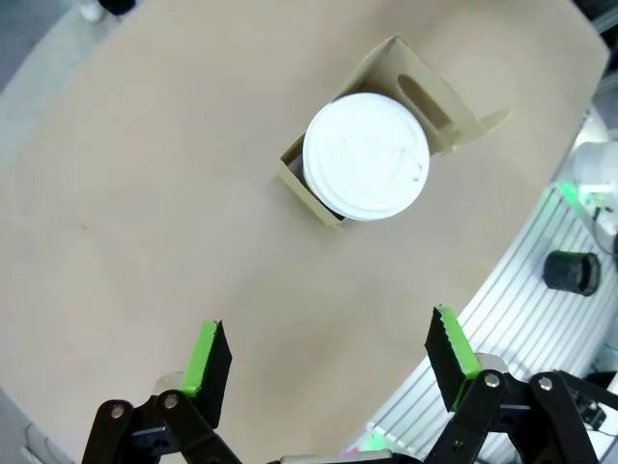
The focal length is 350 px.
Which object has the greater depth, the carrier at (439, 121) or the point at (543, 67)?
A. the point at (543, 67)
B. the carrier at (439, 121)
A

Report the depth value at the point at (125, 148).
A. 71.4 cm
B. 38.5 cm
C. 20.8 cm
B

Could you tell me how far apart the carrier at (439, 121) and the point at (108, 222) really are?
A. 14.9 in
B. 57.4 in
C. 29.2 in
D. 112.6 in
A

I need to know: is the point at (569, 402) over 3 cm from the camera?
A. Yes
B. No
A

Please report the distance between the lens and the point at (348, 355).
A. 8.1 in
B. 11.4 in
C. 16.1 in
C

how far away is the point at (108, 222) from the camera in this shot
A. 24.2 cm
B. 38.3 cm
B

